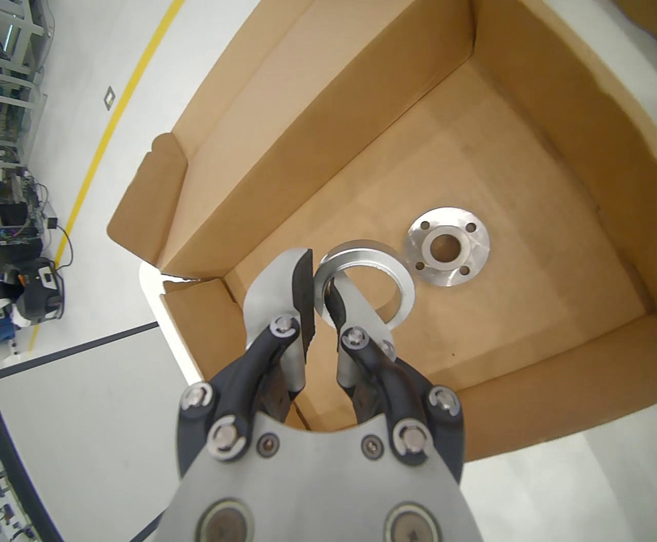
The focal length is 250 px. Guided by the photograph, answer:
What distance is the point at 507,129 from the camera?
150 millimetres

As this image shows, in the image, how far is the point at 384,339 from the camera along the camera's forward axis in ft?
0.30

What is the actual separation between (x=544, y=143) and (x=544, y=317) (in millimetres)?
111

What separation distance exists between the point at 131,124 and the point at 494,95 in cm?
202.4

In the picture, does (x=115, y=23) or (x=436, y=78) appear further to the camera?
(x=115, y=23)

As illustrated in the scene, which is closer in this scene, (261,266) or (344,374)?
(344,374)

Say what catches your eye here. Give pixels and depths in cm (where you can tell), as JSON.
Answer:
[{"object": "flat round metal flange", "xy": [446, 248], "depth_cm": 17.5}, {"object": "plain machined metal ring", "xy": [403, 288]}]

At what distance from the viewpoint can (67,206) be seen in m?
2.03

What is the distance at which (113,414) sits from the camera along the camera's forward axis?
44.9 cm

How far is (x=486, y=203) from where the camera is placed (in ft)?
0.53

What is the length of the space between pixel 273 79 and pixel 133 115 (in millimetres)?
1843

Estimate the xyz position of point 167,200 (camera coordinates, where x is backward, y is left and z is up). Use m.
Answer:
(-0.288, 0.183, 0.088)

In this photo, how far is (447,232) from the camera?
159 mm

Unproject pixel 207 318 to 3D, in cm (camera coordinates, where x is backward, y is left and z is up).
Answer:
(-24.9, 11.5, -4.5)

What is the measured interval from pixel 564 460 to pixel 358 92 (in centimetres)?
29.9

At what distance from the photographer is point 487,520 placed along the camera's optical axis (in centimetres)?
19.1

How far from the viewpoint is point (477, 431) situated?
0.15 metres

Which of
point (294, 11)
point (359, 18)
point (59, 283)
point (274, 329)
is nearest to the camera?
point (274, 329)
